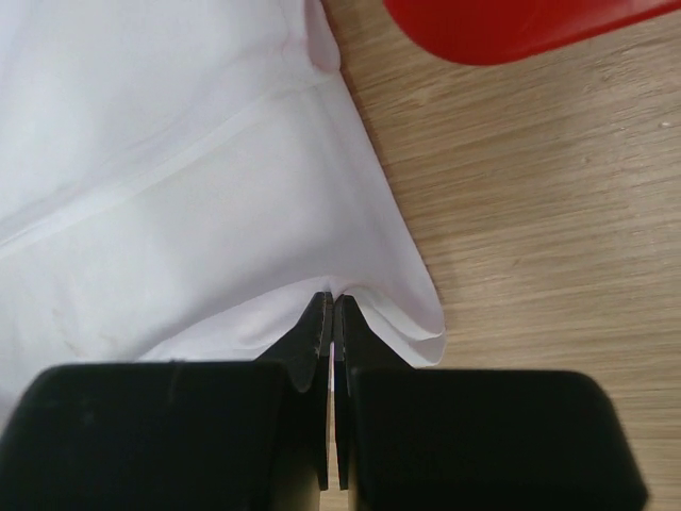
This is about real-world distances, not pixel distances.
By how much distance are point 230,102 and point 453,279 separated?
0.387ft

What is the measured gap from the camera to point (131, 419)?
1.27 inches

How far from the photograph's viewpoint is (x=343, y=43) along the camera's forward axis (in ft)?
0.489

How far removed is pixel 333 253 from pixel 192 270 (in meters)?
0.080

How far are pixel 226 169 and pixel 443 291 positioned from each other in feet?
0.357

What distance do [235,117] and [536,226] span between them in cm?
12.7

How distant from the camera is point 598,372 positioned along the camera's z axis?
0.571 ft

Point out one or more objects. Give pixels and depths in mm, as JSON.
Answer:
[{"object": "white t-shirt", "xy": [192, 170], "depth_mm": 190}]

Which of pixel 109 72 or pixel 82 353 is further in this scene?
pixel 82 353

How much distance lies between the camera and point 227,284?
211mm

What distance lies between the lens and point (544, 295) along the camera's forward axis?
0.167 meters

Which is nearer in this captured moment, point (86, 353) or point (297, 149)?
point (297, 149)

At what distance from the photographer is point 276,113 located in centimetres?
16.7

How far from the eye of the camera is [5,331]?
0.288 metres

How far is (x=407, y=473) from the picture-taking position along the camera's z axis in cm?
3.0

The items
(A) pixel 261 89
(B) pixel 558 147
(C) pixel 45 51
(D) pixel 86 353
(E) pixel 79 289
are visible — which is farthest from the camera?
(D) pixel 86 353

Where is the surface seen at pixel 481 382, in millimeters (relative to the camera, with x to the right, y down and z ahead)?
(11, 11, 34)

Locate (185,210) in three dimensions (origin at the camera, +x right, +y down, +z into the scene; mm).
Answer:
(-75, -21, 200)
